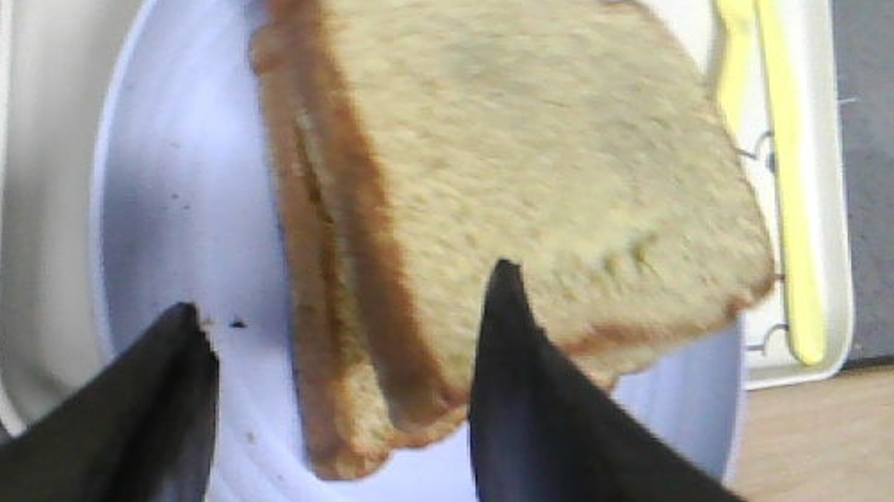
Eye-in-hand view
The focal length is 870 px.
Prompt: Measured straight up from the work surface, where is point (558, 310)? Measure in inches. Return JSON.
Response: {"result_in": 3.2}

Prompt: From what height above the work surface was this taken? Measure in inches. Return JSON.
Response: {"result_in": 8.3}

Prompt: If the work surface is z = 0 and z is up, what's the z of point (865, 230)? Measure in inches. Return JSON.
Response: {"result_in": 0.0}

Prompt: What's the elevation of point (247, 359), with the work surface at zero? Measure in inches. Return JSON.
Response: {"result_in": 0.6}

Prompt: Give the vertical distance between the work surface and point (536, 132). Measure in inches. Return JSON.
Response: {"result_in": 2.7}

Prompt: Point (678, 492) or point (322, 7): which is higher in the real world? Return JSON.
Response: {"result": "point (678, 492)"}

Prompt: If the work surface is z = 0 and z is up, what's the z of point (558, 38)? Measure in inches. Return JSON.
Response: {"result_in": 2.4}

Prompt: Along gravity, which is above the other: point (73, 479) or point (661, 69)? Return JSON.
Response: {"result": "point (73, 479)"}

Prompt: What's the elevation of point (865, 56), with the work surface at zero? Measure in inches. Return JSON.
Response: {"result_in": 0.0}

